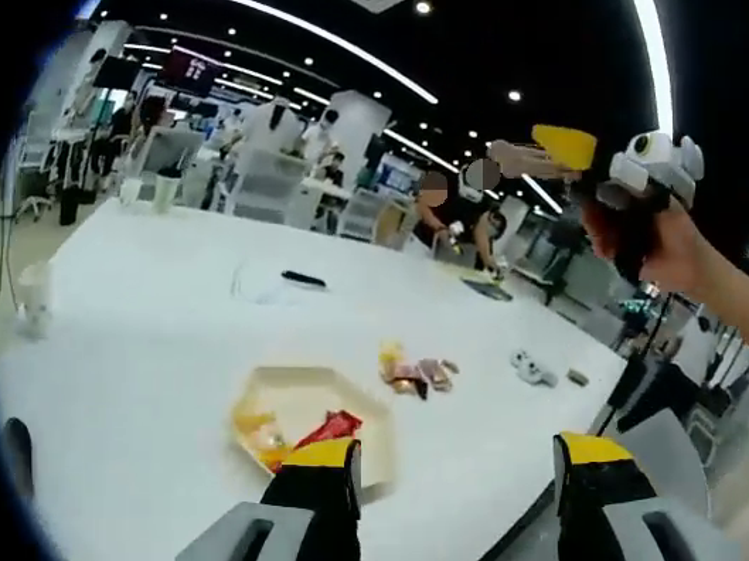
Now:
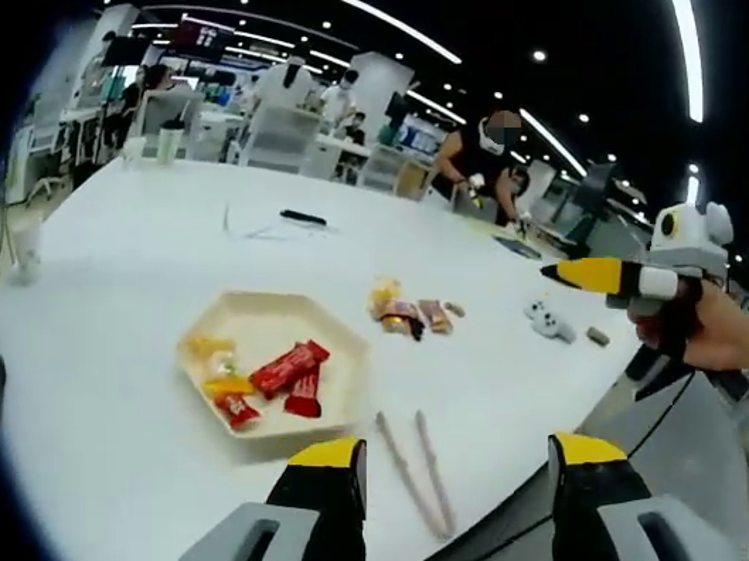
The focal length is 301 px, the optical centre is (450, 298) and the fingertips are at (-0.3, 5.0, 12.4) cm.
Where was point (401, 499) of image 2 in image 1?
[418, 540]
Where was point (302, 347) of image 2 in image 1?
[337, 417]
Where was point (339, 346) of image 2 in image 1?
[364, 413]
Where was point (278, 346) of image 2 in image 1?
[313, 416]
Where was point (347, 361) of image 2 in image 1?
[373, 427]
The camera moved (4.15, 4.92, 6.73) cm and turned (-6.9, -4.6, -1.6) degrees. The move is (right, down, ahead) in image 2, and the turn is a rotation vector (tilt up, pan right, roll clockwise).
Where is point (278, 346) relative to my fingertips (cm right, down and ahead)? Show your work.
Match in image 1: (313, 416)
Lens distortion: significant, but it mostly cancels in the depth
Without the rotation = (313, 416) rotated by (6.9, 4.6, 1.6) degrees = (343, 370)
Disparity in x = 343 − 278 = 65 px
Pixels from centre = 343 − 450 = -107 px
Depth = (focal length × move right − pixels from centre × move ahead) / disparity = (301 × 4.15 − (-107) × 6.73) / 65 = (1249.15 − (-720.11)) / 65 = 1969.26 / 65 = 30.3 cm
Right of the camera ≈ -19.9 cm
Down from the camera ≈ 5.5 cm
Offset = (right, down, depth) − fingertips = (-19.9, 5.5, 30.3) − (-0.3, 5.0, 12.4) = (-19.6, 0.5, 17.9) cm
Between the fingers? no
